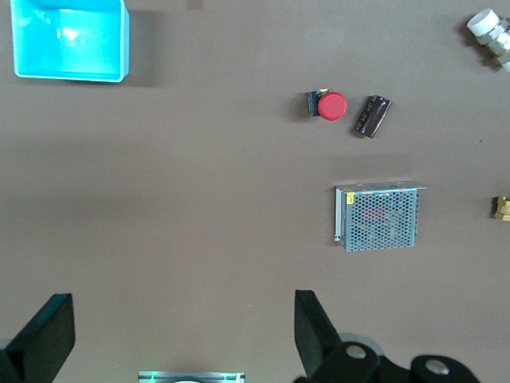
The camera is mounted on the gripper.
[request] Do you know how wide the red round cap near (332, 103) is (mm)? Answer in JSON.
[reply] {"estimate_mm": 38}
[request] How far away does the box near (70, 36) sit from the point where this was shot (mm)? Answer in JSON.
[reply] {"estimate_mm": 548}
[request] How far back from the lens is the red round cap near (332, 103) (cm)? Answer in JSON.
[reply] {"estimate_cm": 50}
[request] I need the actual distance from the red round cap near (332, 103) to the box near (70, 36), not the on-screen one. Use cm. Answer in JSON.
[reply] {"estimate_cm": 39}
